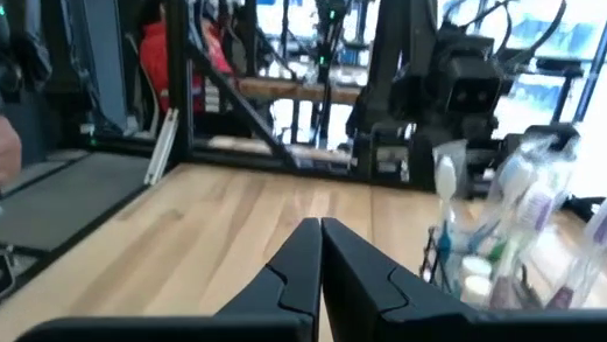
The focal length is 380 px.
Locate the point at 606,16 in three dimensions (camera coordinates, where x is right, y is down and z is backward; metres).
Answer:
(2.908, -1.476, -3.696)

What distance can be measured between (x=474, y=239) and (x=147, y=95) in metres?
2.109

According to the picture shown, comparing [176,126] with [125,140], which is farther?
[125,140]

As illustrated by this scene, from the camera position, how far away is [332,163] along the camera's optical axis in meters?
0.742

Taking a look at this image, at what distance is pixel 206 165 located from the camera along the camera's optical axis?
73.9 centimetres

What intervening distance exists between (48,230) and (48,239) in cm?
2.5

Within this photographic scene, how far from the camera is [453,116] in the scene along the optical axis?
363 mm

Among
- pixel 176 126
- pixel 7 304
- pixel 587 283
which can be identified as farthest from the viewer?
pixel 176 126

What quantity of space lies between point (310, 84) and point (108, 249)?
4.451 ft

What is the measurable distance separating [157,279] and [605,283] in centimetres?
54.0

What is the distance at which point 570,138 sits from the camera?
0.335m

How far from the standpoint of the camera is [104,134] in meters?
0.792

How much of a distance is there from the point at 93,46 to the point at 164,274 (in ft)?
10.918

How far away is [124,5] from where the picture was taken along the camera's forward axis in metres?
3.340

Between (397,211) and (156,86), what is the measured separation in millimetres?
1770

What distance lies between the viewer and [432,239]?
13.82 inches

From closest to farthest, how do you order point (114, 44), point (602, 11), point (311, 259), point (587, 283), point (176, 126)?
point (311, 259) → point (587, 283) → point (176, 126) → point (114, 44) → point (602, 11)

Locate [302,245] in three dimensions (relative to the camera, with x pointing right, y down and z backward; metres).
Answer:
(0.000, 0.017, -0.085)

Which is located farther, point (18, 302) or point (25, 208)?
point (25, 208)

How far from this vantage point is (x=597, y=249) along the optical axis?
0.229m

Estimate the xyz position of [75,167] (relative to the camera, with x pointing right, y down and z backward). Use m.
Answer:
(-0.421, -0.007, -0.677)

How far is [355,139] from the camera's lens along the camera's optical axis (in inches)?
27.35

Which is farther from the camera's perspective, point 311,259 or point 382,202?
point 382,202
